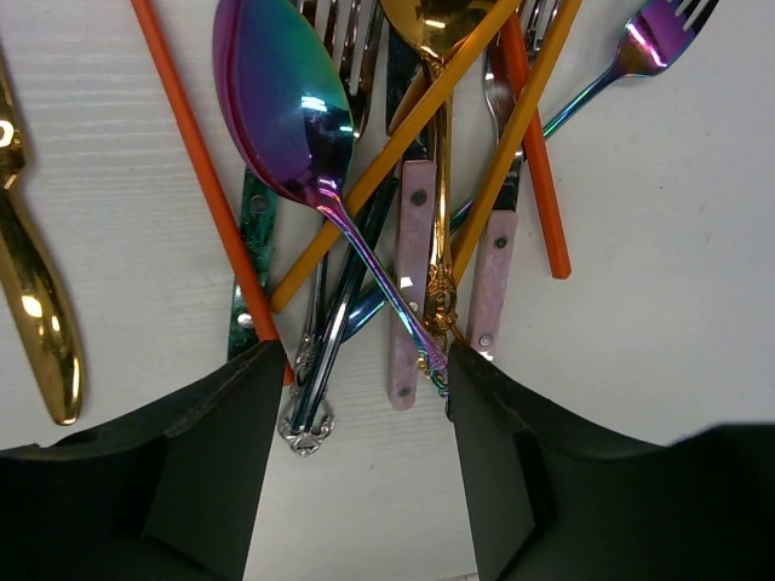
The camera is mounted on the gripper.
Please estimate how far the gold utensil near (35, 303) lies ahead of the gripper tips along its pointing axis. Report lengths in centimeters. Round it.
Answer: approx. 2 centimeters
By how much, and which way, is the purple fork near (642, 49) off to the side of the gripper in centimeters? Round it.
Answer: right: 10 centimeters
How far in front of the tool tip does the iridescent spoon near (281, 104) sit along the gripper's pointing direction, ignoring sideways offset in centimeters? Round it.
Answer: approx. 5 centimeters
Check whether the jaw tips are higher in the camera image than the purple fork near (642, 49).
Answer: nope
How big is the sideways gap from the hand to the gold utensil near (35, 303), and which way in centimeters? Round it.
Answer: left: 12 centimeters
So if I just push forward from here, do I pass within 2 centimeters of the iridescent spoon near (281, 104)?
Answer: nope
